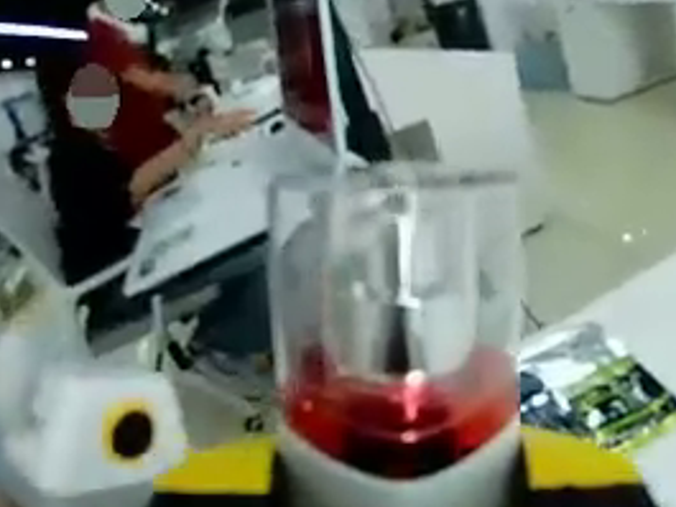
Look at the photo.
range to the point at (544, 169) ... 261 centimeters
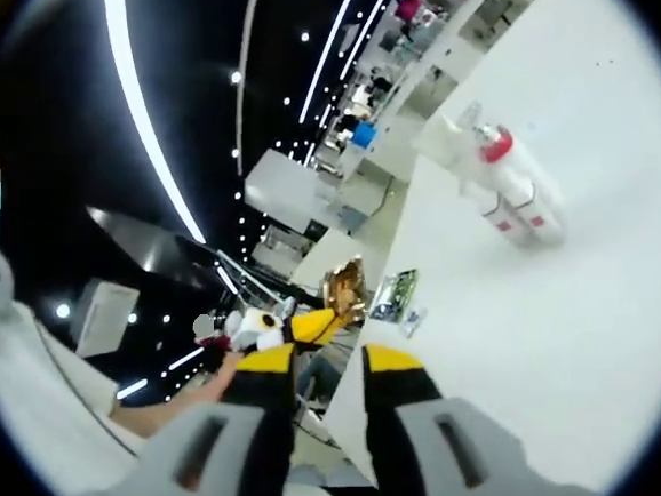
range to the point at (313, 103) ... 497 centimeters
